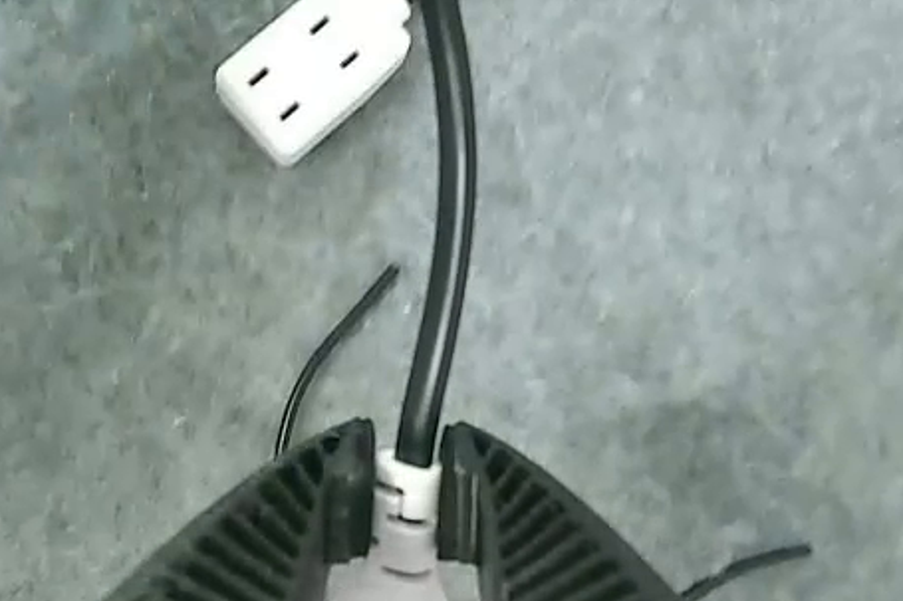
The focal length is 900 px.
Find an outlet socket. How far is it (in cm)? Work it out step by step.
Pixel: (310, 64)
Endpoints: (282, 13), (362, 107)
Apparent size = √((362 − 282)² + (107 − 13)²) = 123 px
Physical size ≈ 3.4 cm
Distance = focal length × physical size ÷ apparent size = 900 × 3.4 ÷ 123 = 24.9 cm
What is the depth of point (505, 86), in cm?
27.8
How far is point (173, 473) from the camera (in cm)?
26.2
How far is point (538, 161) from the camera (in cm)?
27.9
